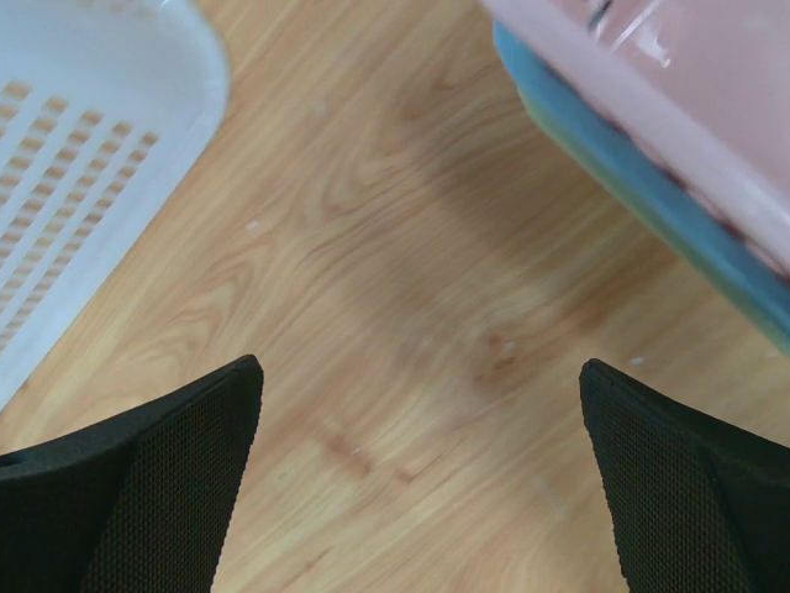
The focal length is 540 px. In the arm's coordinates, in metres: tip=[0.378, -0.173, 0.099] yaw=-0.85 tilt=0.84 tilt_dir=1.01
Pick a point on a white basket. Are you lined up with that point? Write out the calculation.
White basket: pixel (57, 95)
Spot straight below the gripper: (482, 331)
Error right in the image ≈ -0.157 m
Error up in the image ≈ 0.093 m
Image right, in the arm's axes = (cos(yaw), sin(yaw)) = (cos(-0.85), sin(-0.85)) = (0.660, -0.751)
Image up, in the arm's axes = (-sin(yaw), cos(yaw)) = (0.751, 0.660)
Move = error right × image right + error up × image up = -0.157 × (0.660, -0.751) + 0.093 × (0.751, 0.660) = (-0.034, 0.179) m
Goal = tip + move = (0.378, -0.173) + (-0.034, 0.179) = (0.344, 0.006) m
Distance to move = √((-0.034)² + 0.179²) = 0.182 m
Lined up (within 0.02 m)? 0.182 ≥ 0.02, so no
